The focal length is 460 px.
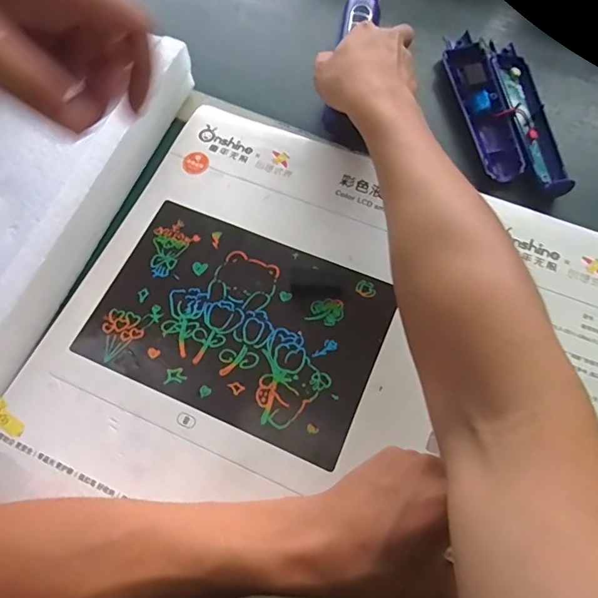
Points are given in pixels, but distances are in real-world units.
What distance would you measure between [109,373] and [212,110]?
25.9 cm

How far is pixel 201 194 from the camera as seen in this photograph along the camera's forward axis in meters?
0.393

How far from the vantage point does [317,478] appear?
0.308 meters

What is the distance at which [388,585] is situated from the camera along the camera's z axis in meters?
0.239

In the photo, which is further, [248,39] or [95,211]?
[248,39]

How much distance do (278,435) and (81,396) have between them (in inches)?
5.69

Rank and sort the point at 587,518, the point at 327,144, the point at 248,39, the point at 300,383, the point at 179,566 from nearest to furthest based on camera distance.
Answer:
1. the point at 587,518
2. the point at 179,566
3. the point at 300,383
4. the point at 327,144
5. the point at 248,39

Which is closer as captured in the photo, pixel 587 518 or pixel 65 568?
pixel 587 518

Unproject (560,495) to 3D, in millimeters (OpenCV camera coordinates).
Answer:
(93, 69, 161)

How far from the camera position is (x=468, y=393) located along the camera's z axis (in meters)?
0.207

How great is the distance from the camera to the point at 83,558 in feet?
0.786

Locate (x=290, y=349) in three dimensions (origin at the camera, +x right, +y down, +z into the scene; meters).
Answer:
(-0.006, 0.038, 0.339)

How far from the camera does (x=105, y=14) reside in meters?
0.216

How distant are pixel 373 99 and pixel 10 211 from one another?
0.967 ft

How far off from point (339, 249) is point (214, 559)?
235mm

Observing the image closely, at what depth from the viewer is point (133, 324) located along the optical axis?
34.8 cm

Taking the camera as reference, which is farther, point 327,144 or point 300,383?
point 327,144

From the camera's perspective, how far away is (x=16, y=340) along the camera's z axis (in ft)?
1.050

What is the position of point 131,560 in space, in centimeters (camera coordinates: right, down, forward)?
(-8.9, 13.9, 24.2)

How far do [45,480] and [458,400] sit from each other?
0.889 feet

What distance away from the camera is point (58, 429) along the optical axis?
31.8cm

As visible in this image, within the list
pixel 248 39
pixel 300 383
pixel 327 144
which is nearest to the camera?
pixel 300 383

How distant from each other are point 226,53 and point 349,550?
484mm
